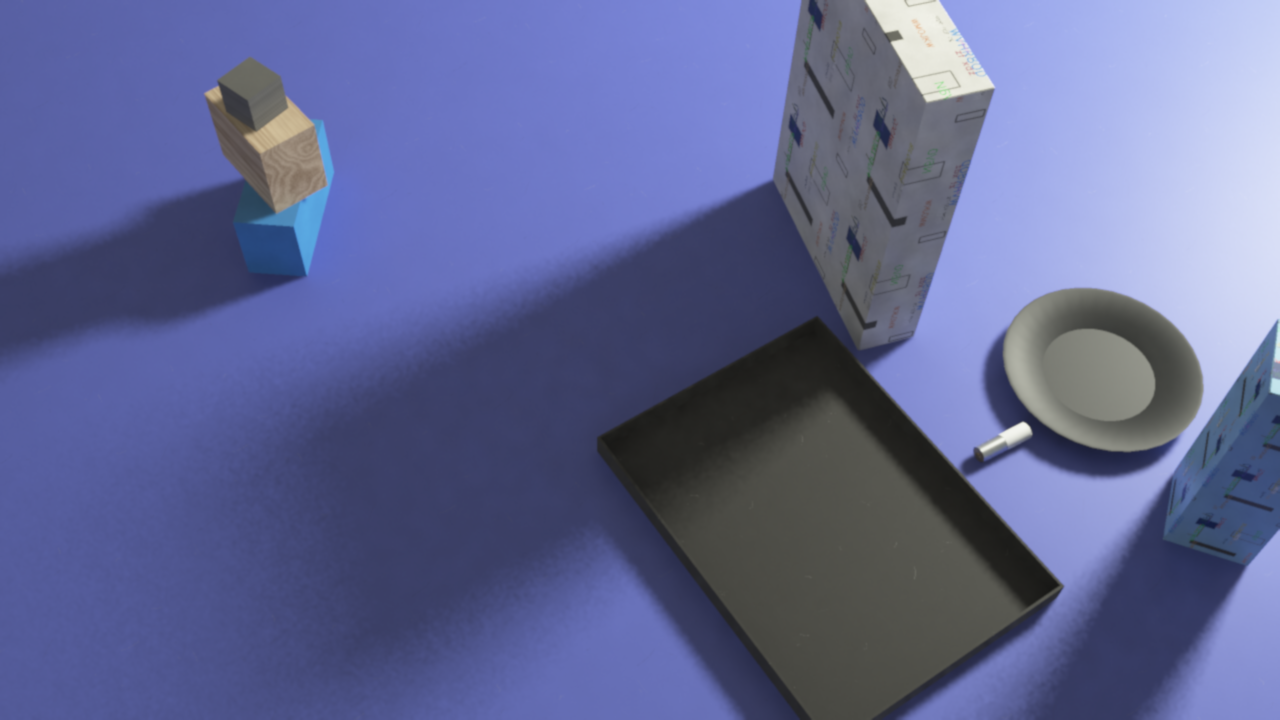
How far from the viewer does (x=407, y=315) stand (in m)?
1.216

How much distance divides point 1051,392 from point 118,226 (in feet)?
2.748

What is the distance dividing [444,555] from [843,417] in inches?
13.68

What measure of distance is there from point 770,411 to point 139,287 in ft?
1.840

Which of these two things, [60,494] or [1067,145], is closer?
[60,494]

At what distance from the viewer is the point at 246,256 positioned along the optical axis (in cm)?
121.9

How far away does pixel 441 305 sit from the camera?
1.224m

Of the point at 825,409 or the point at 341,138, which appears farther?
the point at 341,138

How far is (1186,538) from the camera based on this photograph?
3.610 feet

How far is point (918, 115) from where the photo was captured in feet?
3.220

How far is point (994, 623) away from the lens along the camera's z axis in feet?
3.489

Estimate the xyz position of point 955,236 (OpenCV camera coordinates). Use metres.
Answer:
(0.291, -0.114, 1.287)

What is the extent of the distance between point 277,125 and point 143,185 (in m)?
0.220

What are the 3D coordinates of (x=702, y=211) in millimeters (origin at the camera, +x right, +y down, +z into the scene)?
(58, -138, 1295)

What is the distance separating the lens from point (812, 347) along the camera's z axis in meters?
1.206

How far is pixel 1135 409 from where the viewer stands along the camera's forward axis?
3.866 ft

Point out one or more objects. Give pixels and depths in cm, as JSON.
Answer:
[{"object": "battery", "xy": [1002, 442], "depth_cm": 114.4}]

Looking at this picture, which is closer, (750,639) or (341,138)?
(750,639)
